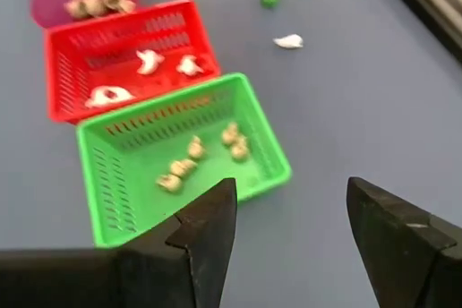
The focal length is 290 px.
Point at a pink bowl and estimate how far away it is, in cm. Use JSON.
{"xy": [57, 18], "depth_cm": 34.3}
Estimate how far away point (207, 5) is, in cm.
38.5
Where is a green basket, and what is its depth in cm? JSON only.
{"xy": [133, 139], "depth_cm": 27.5}
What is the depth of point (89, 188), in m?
0.22
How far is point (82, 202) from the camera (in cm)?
27.1
